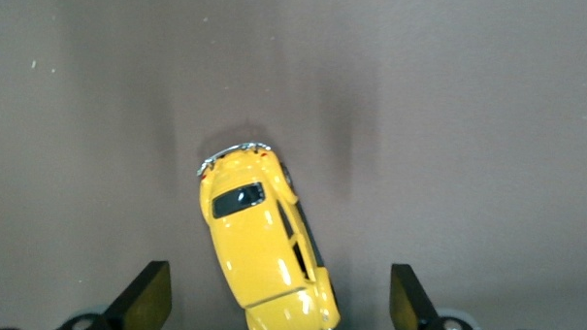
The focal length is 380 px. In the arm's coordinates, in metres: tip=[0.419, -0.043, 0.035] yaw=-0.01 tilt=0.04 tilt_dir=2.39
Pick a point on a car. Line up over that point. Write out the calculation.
Car: at (269, 255)
Spot straight below the gripper: (286, 262)
Gap right in the picture ≈ -0.007 m
Gap up in the picture ≈ 0.003 m
Picture right, in the arm's axes = (cos(yaw), sin(yaw)) = (cos(-0.01), sin(-0.01)) = (1.000, -0.010)
Picture up, in the arm's axes = (-sin(yaw), cos(yaw)) = (0.010, 1.000)
Move = gap right × picture right + gap up × picture up = -0.007 × (1.000, -0.010) + 0.003 × (0.010, 1.000) = (-0.007, 0.003) m
New position = tip + move = (0.419, -0.043) + (-0.007, 0.003) = (0.412, -0.040) m
Distance to move = √((-0.007)² + 0.003²) = 0.008 m
Lined up already (within 0.02 m)? 0.008 < 0.02, so yes
